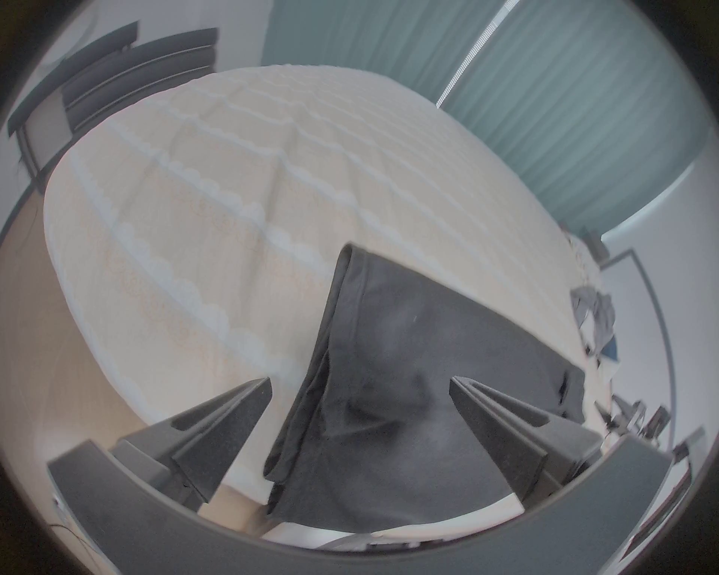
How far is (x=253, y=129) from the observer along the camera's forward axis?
18.8 centimetres

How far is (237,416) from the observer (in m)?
0.06

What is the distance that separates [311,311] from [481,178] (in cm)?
55.0

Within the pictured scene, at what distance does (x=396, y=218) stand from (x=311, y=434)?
212mm

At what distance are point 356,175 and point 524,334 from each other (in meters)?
0.32

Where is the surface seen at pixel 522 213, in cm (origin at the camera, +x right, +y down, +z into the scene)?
(52.4, -23.3, 47.9)

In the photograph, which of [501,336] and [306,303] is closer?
[306,303]

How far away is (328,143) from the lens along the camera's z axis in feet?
0.73

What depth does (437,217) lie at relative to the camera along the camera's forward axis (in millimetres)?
245

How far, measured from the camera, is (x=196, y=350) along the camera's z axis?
0.10 m

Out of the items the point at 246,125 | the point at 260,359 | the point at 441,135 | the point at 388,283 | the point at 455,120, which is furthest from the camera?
the point at 455,120

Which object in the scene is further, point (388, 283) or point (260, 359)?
point (388, 283)

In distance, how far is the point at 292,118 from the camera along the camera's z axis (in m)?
0.22

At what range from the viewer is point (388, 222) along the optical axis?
20.2 cm

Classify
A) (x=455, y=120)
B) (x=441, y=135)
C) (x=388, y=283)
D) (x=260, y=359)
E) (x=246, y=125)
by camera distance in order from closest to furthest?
(x=260, y=359), (x=388, y=283), (x=246, y=125), (x=441, y=135), (x=455, y=120)

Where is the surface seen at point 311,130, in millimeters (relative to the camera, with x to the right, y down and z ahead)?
(-64, -222, 225)

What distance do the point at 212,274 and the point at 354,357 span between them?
0.12 m

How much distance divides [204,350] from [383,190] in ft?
0.77

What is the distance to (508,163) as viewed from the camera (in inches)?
40.15

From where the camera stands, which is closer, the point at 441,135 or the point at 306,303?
the point at 306,303

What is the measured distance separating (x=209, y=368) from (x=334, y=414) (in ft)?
0.27

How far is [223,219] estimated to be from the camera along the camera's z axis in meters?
0.13

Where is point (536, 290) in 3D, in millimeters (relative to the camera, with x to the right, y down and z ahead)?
(369, 7, 312)
